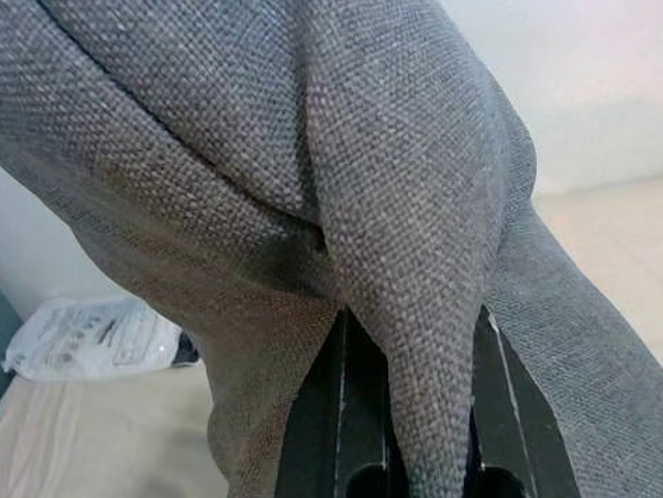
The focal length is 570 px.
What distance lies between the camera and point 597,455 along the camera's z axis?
0.099 m

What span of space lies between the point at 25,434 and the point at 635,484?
2.645 feet

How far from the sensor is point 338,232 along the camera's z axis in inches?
2.75

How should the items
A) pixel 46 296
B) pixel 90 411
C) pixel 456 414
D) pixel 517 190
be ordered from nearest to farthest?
pixel 456 414
pixel 517 190
pixel 90 411
pixel 46 296

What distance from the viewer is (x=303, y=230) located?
7.9 centimetres

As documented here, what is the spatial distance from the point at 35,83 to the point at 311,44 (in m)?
0.033

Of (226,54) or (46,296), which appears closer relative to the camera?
(226,54)

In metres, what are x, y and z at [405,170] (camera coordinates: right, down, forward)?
(0.009, -0.010, 0.069)

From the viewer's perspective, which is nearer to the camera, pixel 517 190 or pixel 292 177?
pixel 292 177

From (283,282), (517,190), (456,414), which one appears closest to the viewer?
(456,414)

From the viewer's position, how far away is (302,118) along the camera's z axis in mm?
74

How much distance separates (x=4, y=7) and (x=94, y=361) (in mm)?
838

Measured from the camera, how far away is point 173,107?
0.070m

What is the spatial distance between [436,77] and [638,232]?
2.651 feet

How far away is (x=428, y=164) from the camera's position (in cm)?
7.0

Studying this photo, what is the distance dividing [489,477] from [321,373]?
0.076 feet

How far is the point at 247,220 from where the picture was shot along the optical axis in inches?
3.02

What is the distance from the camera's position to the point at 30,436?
74.4 centimetres

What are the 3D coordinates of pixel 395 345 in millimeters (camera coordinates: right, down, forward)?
(8, 11, 67)

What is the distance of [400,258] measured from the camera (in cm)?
6.7

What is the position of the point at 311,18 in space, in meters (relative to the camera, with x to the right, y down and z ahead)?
(-0.003, -0.030, 0.073)

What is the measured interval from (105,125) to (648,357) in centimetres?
12.6

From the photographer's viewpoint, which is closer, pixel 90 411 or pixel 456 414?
pixel 456 414
